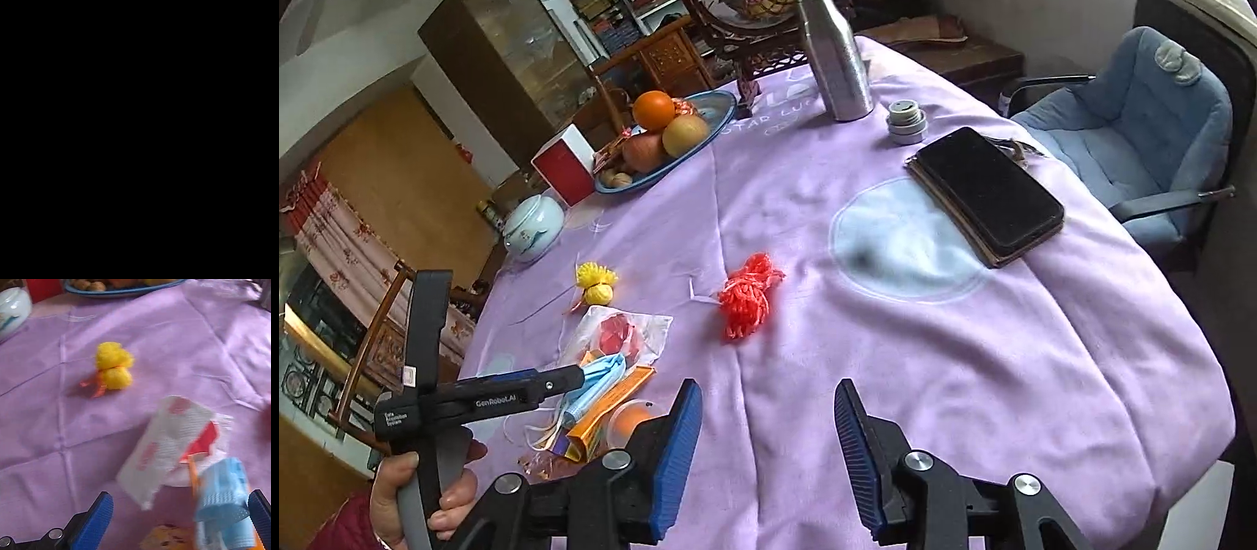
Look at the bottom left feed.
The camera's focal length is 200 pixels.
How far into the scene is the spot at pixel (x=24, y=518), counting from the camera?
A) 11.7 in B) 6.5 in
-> B
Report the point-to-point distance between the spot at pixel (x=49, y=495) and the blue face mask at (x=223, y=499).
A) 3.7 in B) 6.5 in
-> B
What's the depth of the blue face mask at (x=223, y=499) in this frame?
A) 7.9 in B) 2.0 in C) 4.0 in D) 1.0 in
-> C
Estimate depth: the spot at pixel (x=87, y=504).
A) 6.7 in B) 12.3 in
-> A
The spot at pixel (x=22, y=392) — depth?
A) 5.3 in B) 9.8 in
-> B
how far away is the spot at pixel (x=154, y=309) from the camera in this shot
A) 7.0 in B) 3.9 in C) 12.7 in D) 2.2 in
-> C
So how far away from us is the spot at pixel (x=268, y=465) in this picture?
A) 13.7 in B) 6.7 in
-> B
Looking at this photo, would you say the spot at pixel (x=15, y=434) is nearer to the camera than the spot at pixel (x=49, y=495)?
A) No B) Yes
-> A
